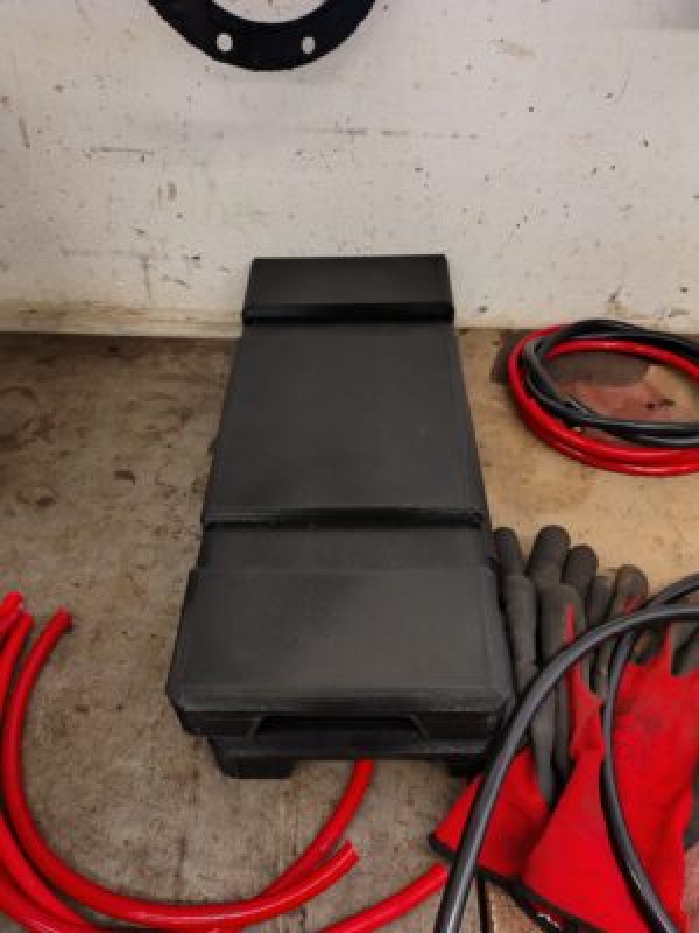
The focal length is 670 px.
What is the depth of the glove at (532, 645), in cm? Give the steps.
Edges: (584, 545), (449, 858)
Physical size ≈ 22.9 cm
Size in the image = √((584 - 449)² + (858 - 545)²) = 341 px
Distance from the camera = focal length × physical size / size in the image = 670 × 22.9 / 341 = 45.0 cm
